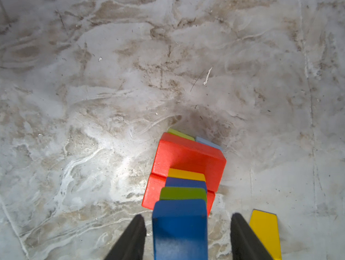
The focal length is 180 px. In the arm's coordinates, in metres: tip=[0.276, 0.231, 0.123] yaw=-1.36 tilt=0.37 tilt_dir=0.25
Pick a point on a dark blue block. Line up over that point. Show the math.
Dark blue block: pixel (179, 234)
Where the gripper would land: (185, 222)
Offset right in the picture ≈ -0.003 m
Offset up in the picture ≈ -0.006 m
Picture right, in the arm's axes = (cos(yaw), sin(yaw)) = (cos(-1.36), sin(-1.36)) = (0.209, -0.978)
Picture up, in the arm's axes = (-sin(yaw), cos(yaw)) = (0.978, 0.209)
Move = offset right * picture right + offset up * picture up = -0.003 * (0.209, -0.978) + (-0.006) * (0.978, 0.209) = (-0.006, 0.002) m
Target = tip + move = (0.276, 0.231) + (-0.006, 0.002) = (0.270, 0.233) m
Distance to move = sqrt((-0.006)^2 + 0.002^2) = 0.006 m
Lined up before the move (within 0.02 m)? 0.006 < 0.02, so yes
